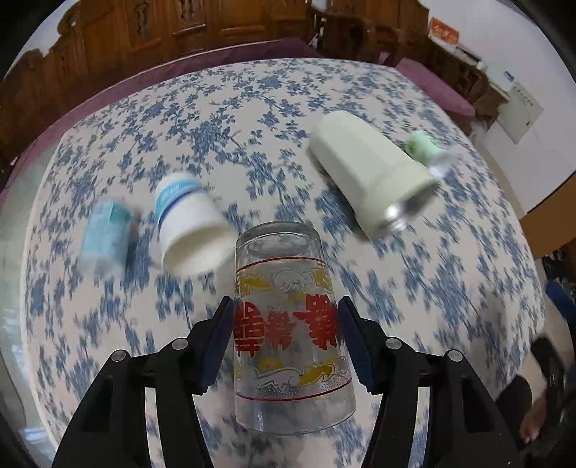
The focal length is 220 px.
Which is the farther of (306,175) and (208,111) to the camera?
(208,111)

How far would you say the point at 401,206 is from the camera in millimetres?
228

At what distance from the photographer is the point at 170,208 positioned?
16.5 cm

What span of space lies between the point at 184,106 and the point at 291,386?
0.431 metres

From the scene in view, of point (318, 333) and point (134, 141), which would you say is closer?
point (318, 333)

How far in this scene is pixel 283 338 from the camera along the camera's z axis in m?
0.097

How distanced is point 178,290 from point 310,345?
0.156m

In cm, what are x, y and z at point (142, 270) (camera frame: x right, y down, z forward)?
(-15.7, 2.8, 20.1)

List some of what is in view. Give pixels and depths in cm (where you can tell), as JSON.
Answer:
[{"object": "small green-and-white cup", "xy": [428, 151], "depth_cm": 23.7}, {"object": "white paper cup", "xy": [191, 223], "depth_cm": 15.4}, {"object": "pale blue cup", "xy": [104, 234], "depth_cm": 16.3}, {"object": "clear glass cup", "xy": [288, 324]}, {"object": "cream steel-lined tumbler", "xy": [371, 176], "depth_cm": 17.5}, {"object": "floral tablecloth", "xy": [252, 126], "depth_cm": 29.0}]

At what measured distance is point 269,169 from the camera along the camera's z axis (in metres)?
0.259

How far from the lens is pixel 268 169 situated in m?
0.259

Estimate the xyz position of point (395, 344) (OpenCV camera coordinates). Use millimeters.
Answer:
(43, 39, 73)

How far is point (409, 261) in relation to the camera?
22.4cm

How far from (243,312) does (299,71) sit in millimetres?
500

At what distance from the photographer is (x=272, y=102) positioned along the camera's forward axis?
12.55 inches

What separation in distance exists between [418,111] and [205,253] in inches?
19.93

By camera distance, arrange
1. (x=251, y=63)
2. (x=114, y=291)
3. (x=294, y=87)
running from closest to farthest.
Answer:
(x=114, y=291) → (x=294, y=87) → (x=251, y=63)

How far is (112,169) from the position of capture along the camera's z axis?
0.252 metres
